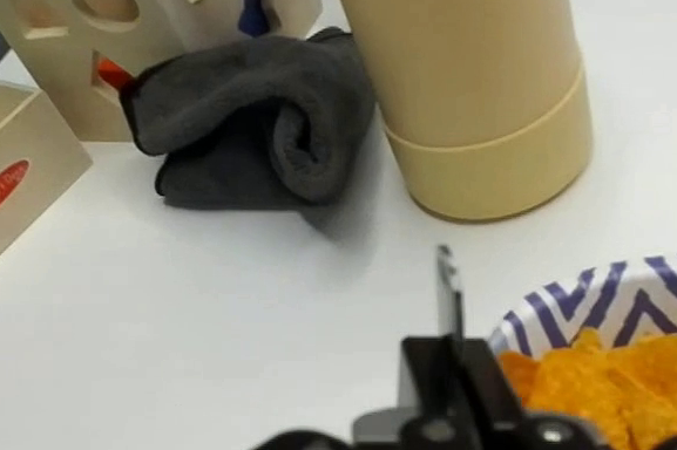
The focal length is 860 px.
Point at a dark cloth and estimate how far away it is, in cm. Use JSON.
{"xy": [255, 108], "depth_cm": 43.5}
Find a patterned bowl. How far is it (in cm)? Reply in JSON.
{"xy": [656, 295], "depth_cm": 31.0}
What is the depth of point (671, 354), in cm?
29.2
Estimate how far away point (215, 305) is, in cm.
44.1
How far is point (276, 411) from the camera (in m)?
0.38
